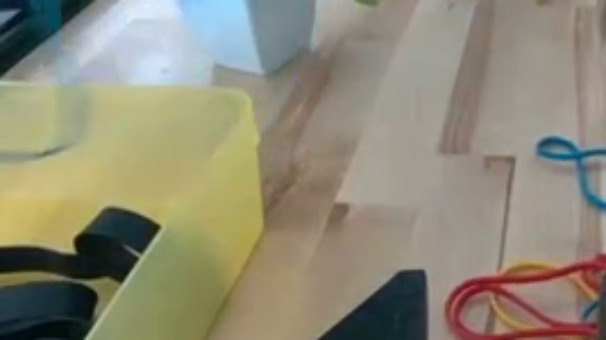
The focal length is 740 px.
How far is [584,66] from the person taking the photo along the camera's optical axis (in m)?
0.427

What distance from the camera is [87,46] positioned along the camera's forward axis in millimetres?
563

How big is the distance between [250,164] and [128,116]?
72 millimetres

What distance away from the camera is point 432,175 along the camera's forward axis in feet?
1.218

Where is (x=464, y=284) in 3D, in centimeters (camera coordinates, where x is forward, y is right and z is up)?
(30.3, 6.8, -4.8)

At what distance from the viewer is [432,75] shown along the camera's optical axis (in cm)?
45.1

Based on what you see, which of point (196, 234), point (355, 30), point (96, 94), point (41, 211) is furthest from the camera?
point (355, 30)

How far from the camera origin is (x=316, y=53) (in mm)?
498

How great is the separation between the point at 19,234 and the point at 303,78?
0.184 m

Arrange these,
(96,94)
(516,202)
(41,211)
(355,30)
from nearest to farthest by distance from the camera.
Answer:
1. (516,202)
2. (96,94)
3. (41,211)
4. (355,30)

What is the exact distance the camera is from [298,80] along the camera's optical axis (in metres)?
0.474

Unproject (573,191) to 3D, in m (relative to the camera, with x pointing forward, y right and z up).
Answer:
(0.340, 0.130, -0.010)

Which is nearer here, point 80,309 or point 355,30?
point 80,309

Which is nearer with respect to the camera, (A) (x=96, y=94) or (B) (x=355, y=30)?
(A) (x=96, y=94)

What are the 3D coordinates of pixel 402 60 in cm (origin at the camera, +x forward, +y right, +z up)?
(47.3, 6.5, 7.1)

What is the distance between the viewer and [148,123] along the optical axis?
1.207ft

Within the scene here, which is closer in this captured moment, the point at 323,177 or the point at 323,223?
the point at 323,223

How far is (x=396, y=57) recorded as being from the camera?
0.477 metres

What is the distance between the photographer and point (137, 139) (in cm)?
37.7

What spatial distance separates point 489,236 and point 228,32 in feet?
0.739

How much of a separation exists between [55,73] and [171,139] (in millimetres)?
203

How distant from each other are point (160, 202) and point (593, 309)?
22.2 cm

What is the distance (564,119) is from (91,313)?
25.2 cm
